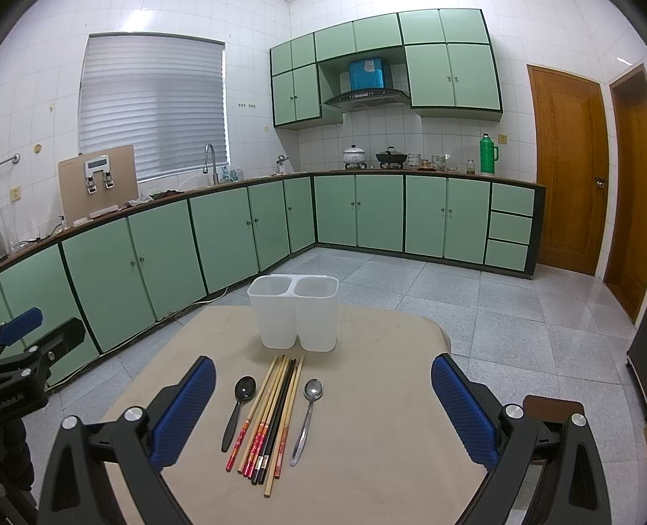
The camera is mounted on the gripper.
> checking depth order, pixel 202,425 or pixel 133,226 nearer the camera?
Pixel 202,425.
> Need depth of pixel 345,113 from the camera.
2.69 m.
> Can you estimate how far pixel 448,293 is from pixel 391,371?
1.48 m.
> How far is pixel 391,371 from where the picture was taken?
0.40 m.
